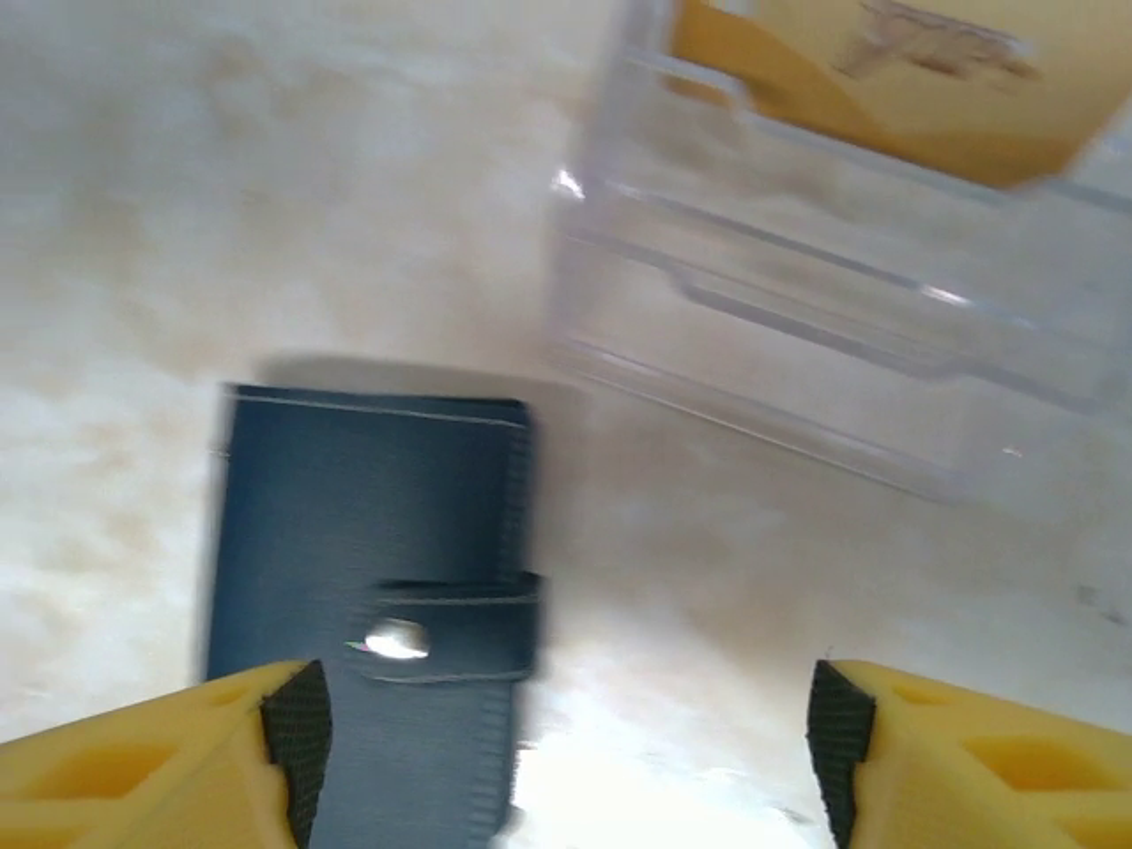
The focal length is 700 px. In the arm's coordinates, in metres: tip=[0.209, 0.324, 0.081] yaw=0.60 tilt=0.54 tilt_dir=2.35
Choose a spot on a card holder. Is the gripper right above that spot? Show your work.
Card holder: pixel (372, 540)
Where the gripper would land: (600, 602)
Error right in the picture: about -0.050 m
Error up in the picture: about 0.016 m
Picture right, in the arm's axes = (cos(yaw), sin(yaw)) = (cos(0.60), sin(0.60)) = (0.825, 0.565)
Picture up, in the arm's axes = (-sin(yaw), cos(yaw)) = (-0.565, 0.825)
Move = error right * picture right + error up * picture up = -0.050 * (0.825, 0.565) + 0.016 * (-0.565, 0.825) = (-0.050, -0.015) m
Target = tip + move = (0.209, 0.324) + (-0.050, -0.015) = (0.159, 0.309) m
Distance to move = sqrt((-0.050)^2 + (-0.015)^2) = 0.052 m
Lined up (within 0.02 m)? 0.052 >= 0.02, so no
